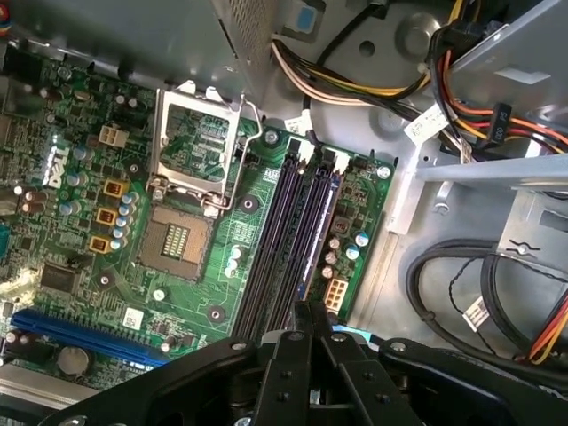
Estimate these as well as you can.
nearer of the point at 489,42 and the point at 516,121	the point at 489,42
deeper object, the point at 187,74 vs the point at 160,303	the point at 160,303
estimated depth of the point at 260,112	222 mm
straight-line distance the point at 308,334 to the point at 489,42	136 mm
d(the point at 516,121, the point at 187,74)	179 mm
the point at 228,260 depth from viewpoint	221 mm
the point at 308,334 distance to camera	125 mm
